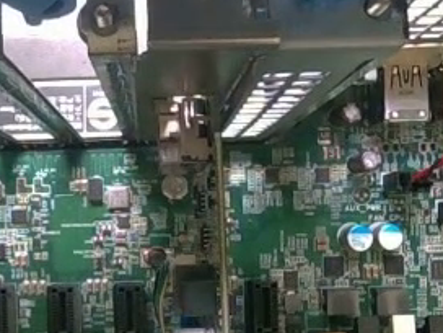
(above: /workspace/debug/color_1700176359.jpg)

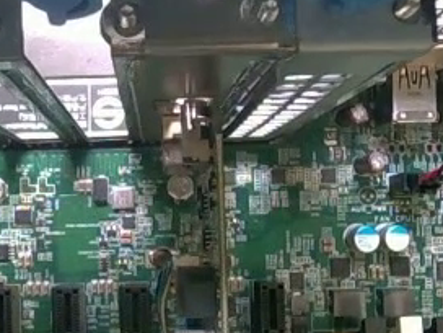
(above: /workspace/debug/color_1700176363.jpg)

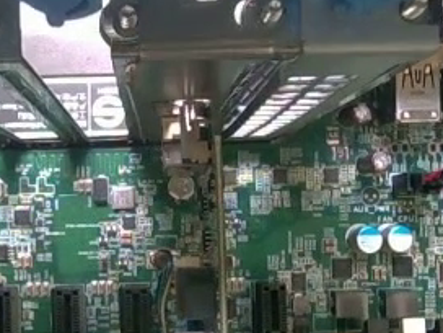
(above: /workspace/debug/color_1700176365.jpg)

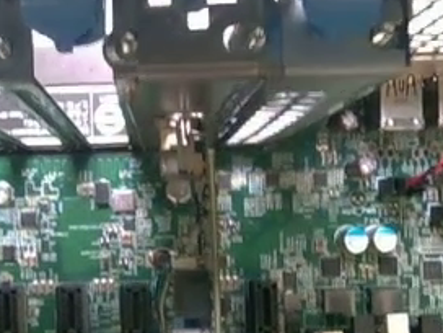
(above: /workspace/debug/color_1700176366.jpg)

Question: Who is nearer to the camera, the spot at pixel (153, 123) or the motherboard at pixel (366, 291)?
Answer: spot at pixel (153, 123)

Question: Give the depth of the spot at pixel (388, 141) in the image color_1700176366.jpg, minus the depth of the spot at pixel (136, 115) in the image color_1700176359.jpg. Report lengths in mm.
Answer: 68

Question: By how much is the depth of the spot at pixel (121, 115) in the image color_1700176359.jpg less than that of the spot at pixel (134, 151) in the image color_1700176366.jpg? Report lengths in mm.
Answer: 59

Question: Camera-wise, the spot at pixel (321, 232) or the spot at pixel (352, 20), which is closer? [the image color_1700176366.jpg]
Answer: spot at pixel (352, 20)

